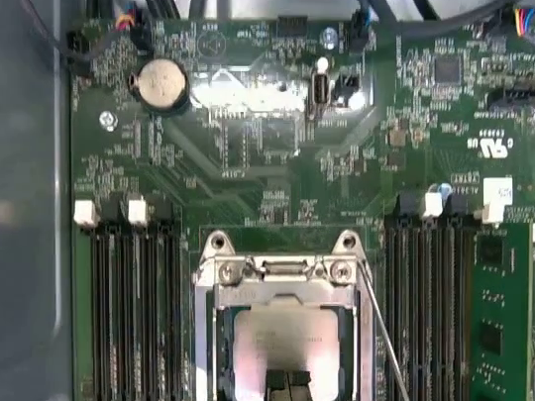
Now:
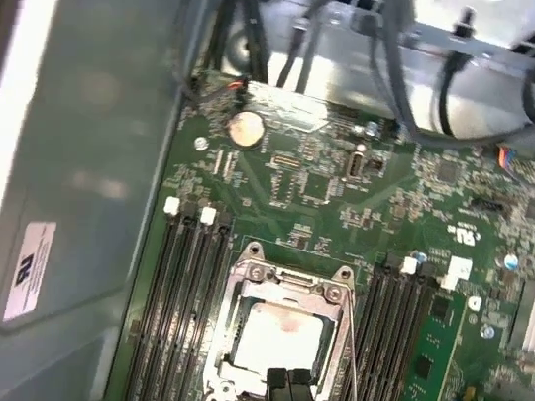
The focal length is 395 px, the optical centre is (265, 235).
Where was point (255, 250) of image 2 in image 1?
[219, 242]
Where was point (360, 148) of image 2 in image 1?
[321, 64]
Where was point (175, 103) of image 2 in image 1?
[56, 72]
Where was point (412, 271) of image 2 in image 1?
[438, 212]
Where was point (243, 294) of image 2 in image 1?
[218, 306]
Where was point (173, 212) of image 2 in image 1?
[90, 219]
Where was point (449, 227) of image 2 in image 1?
[469, 141]
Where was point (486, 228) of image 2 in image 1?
[519, 129]
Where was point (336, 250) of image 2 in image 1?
[328, 213]
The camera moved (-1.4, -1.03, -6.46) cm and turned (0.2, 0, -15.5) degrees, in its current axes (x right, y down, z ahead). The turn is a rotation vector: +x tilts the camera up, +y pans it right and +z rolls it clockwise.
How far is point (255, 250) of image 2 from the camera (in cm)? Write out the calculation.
In image 1: (219, 242)
Lens distortion: small
Corrected for the turn = (219, 242) rotated by (-0.2, 0, 15.5) degrees = (219, 231)
Disparity in x = 219 - 255 = -36 px
Pixels from centre = 219 - 265 = -46 px
Depth = (focal length * move right - pixels from centre * move ahead) / disparity = (395 * (-1.4) - (-46) * (-6.46)) / (-36) = (-553 - 297.16) / (-36) = -850.16 / (-36) = 23.6 cm
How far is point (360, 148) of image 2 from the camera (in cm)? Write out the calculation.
In image 1: (321, 64)
Lens distortion: small
Corrected for the turn = (321, 64) rotated by (-0.2, 0, 15.5) degrees = (364, 87)
Disparity in y = 87 - 148 = -61 px
Pixels from centre = 87 - 235 = -148 px
Depth = (focal length * move down - pixels from centre * move ahead) / disparity = (395 * (-1.03) - (-148) * (-6.46)) / (-61) = (-406.85 - 956.08) / (-61) = -1362.93 / (-61) = 22.3 cm
